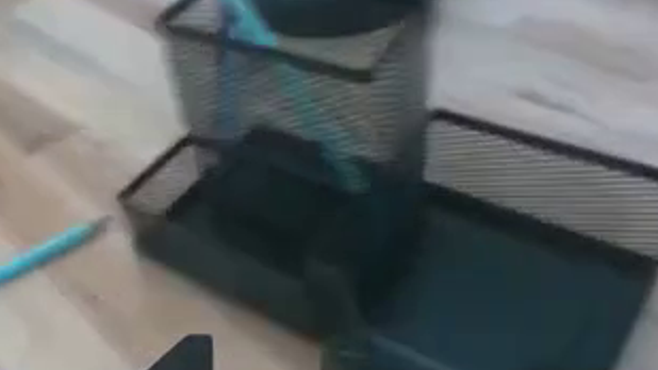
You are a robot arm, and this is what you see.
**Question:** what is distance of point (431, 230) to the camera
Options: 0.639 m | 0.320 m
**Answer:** 0.320 m

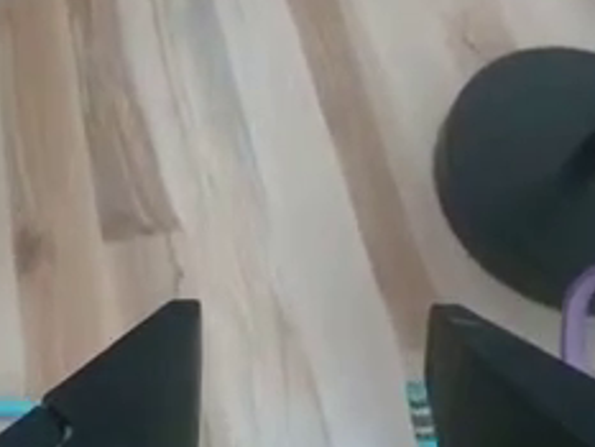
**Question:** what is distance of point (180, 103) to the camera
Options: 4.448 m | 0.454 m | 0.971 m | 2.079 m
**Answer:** 0.454 m

